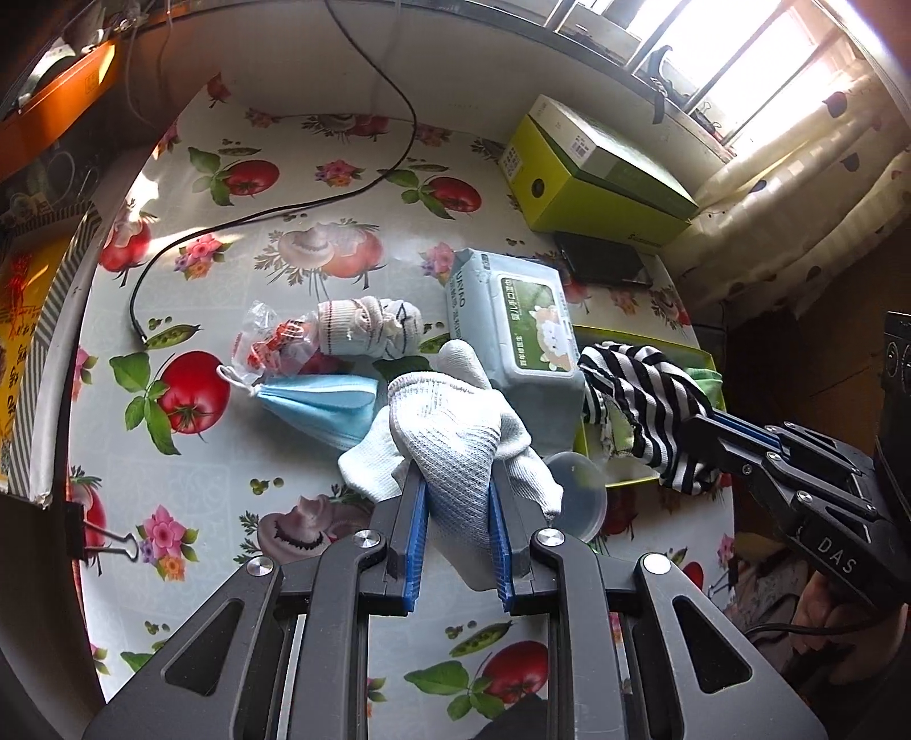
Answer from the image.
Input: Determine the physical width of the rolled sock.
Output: 1.9 in
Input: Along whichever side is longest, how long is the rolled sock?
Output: 3.1 in
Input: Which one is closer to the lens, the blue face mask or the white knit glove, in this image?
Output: The white knit glove
